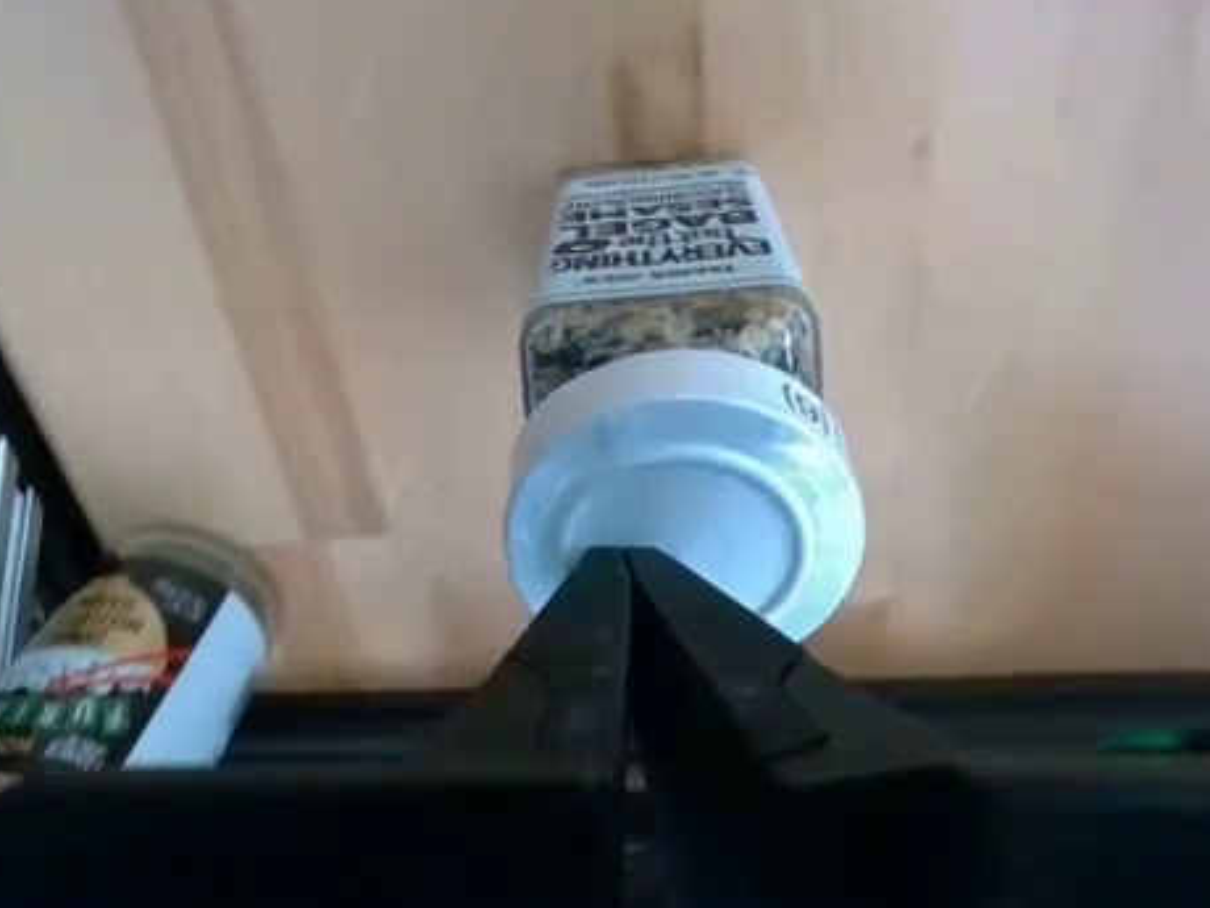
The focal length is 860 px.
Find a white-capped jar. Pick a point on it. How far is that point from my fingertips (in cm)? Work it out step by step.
Where the fingertips would meet: pixel (633, 595), depth ≈ 10.9 cm
White-capped jar: pixel (679, 367), depth ≈ 10.2 cm
Ahead = object depth - fingertip depth = 10.2 - 10.9 = -0.7 cm
Right of the fingertips ≈ 0.5 cm
Down from the fingertips ≈ -2.8 cm
Straight-line distance = √(ahead² + right² + down²) = √((-0.7)² + 0.5² + (-2.8)²) = 2.9 cm
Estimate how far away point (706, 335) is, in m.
0.11
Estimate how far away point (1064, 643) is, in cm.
23.8
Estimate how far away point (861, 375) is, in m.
0.20
